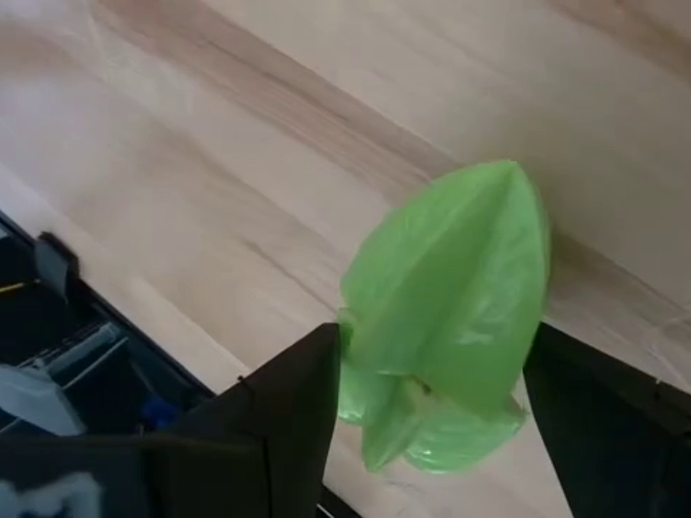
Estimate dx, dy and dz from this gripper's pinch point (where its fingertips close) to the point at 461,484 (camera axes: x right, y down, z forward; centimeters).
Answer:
(2.3, 6.5, 6.1)

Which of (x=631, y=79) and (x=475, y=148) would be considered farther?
(x=475, y=148)

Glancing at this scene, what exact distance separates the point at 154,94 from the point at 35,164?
0.386 ft

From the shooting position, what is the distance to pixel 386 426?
0.332 feet

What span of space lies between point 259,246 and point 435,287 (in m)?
0.096

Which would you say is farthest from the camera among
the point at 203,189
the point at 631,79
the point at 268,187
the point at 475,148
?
the point at 203,189

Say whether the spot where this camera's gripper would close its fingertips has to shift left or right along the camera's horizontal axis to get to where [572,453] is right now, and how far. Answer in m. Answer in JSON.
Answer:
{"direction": "right", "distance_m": 0.020}

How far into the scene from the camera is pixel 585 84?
88 mm

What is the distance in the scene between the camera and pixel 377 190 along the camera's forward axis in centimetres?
12.9

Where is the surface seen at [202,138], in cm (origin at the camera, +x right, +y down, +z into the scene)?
(-4.8, -4.0, 16.1)

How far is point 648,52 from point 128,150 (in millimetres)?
178

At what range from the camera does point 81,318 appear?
292 mm

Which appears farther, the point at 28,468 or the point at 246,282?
the point at 246,282

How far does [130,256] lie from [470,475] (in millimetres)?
181

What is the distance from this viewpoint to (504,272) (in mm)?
85

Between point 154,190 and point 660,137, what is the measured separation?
17.4cm

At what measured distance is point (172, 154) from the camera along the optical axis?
175mm

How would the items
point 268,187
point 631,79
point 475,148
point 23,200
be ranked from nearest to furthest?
point 631,79 → point 475,148 → point 268,187 → point 23,200

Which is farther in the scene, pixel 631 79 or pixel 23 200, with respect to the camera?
pixel 23 200

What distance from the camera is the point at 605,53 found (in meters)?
0.084

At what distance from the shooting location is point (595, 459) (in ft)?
0.235

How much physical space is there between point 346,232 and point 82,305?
0.716ft

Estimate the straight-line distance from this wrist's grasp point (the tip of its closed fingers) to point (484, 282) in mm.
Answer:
27

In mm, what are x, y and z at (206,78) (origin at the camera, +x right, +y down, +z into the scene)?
(-42, -56, 147)

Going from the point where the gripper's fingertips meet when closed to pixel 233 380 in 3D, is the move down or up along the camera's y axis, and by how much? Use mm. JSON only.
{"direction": "down", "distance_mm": 40}

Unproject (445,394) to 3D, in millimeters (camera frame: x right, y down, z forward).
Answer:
(21, 28, 94)

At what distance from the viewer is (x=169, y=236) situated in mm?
203
